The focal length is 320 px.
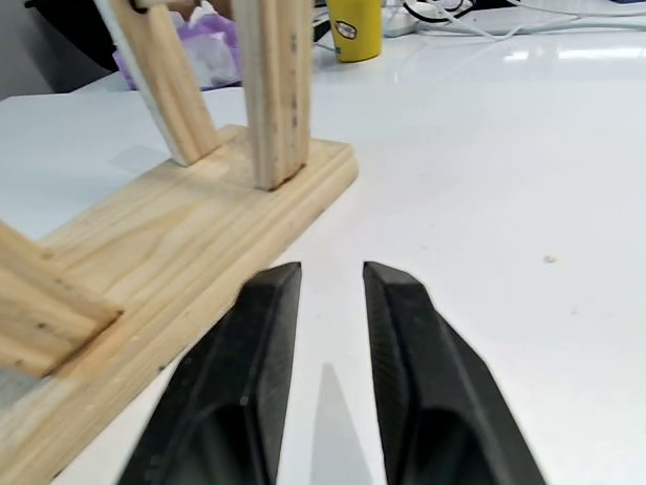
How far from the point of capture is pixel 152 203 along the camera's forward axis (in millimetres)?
220

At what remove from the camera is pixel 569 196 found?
0.611 feet

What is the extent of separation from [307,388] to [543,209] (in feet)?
0.534

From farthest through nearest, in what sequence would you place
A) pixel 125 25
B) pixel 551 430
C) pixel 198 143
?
pixel 198 143 → pixel 125 25 → pixel 551 430

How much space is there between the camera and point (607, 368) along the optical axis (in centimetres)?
11.7

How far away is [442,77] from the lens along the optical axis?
36.1 cm

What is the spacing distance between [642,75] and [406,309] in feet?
1.263

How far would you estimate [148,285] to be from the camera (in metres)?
0.160

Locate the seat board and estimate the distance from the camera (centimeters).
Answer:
[194,224], 19.2 centimeters

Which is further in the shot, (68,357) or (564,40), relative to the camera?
(564,40)

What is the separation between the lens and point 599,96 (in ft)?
0.887

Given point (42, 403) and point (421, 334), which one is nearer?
point (421, 334)

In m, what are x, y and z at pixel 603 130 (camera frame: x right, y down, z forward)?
(0.200, -0.079, 0.230)

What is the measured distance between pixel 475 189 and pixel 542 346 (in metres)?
0.110

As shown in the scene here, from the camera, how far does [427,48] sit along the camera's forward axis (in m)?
0.449

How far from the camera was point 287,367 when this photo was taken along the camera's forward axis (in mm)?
81

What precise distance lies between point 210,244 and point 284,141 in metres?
0.075

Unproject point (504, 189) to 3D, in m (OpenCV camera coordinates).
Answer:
(0.113, -0.033, 0.201)
